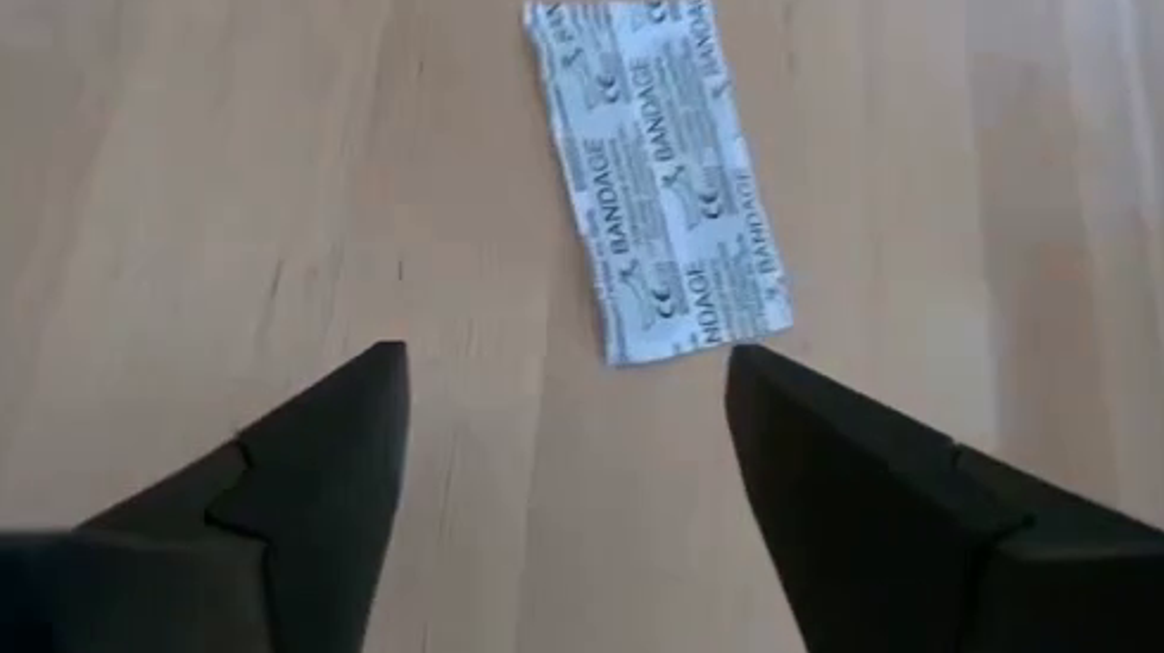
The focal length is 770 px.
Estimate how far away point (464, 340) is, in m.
0.160
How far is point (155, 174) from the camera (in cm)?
14.4
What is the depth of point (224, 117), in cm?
15.2
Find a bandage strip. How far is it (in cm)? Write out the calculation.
Pixel: (656, 172)
Endpoints: (618, 1), (703, 349)
Span in pixels = √((703 - 618)² + (349 - 1)²) = 358 px
Actual span ≈ 9.1 cm
Depth = focal length · actual span / span in pixels = 770 · 9.1 / 358 = 19.6 cm
